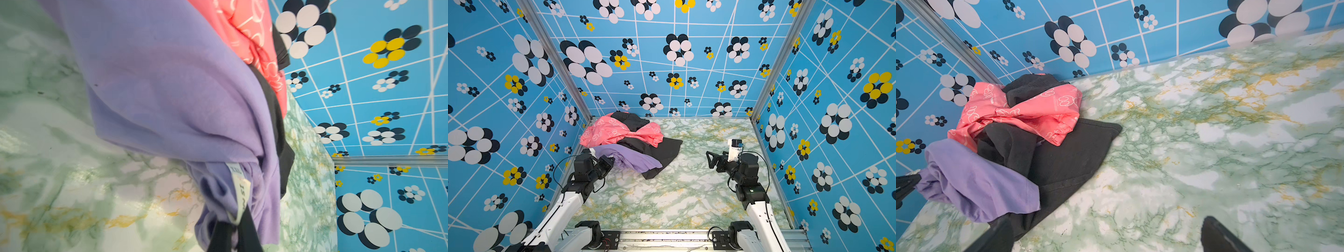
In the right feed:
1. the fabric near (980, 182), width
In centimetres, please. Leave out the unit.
11.2
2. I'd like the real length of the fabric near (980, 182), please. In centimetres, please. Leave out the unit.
22.9
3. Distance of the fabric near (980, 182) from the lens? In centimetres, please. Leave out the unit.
36.6
